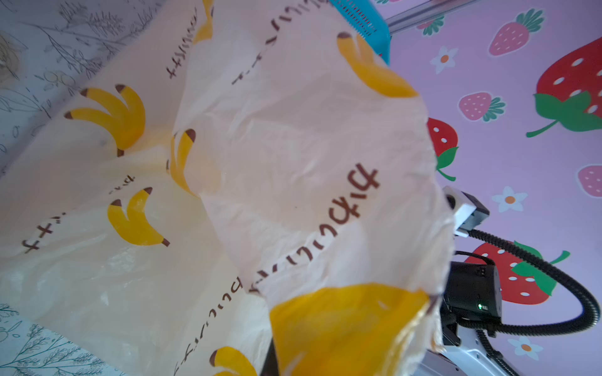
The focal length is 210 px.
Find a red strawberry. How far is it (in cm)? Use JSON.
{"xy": [511, 38], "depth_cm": 50.4}
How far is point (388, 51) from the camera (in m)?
0.520
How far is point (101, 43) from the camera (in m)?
0.212
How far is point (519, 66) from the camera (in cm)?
50.2
